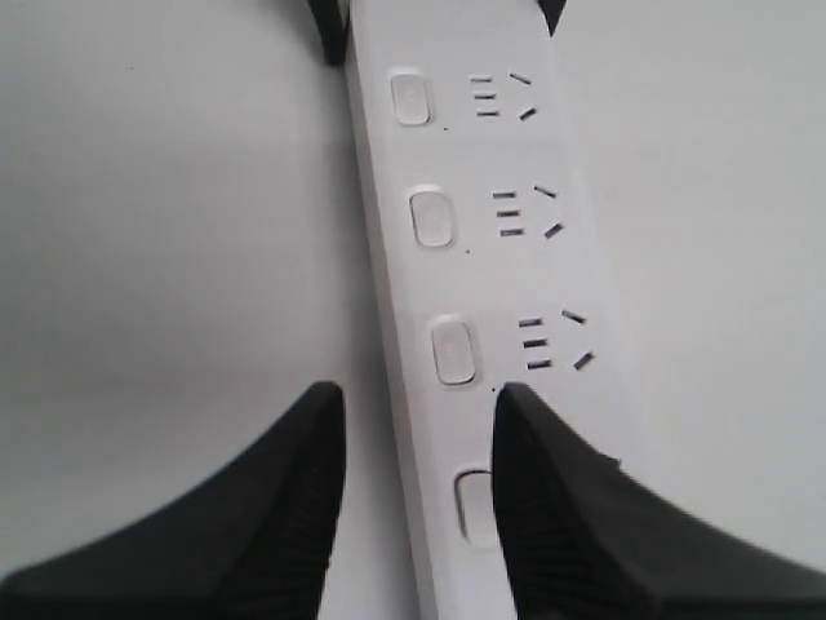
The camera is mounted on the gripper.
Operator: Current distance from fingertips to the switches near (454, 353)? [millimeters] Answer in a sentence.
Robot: The straight-line distance between the gripper tips and the switches near (454, 353) is 63mm.
